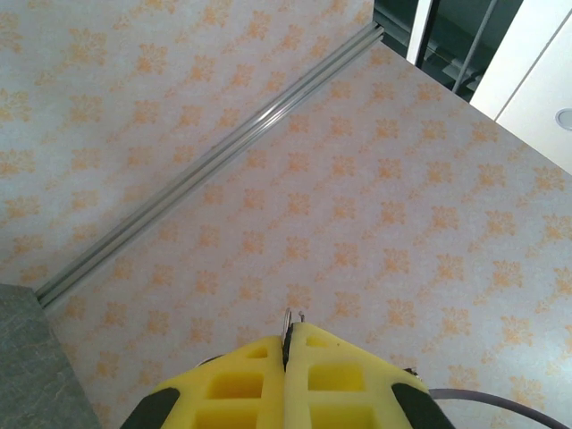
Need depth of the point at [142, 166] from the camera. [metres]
Approximately 0.665 m.
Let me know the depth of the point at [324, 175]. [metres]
The depth is 0.735 m.
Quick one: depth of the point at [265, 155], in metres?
Depth: 0.772 m.
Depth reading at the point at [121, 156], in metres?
It's about 0.615 m away.
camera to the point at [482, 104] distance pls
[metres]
Approximately 2.223 m.
